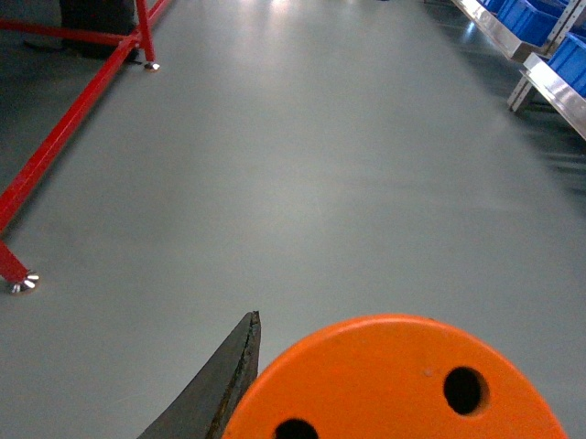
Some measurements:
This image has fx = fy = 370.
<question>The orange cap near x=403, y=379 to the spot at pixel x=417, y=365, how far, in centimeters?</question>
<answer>0.3 cm</answer>
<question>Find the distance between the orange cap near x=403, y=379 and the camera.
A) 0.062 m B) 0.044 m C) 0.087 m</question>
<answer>A) 0.062 m</answer>
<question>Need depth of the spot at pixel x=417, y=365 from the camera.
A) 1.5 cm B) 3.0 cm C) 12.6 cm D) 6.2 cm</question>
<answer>D) 6.2 cm</answer>
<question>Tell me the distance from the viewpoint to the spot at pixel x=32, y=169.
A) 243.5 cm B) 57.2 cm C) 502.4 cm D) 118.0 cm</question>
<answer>D) 118.0 cm</answer>
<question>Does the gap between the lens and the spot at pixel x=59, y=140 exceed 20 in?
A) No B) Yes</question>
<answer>B) Yes</answer>
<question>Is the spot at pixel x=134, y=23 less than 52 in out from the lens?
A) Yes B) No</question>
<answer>B) No</answer>
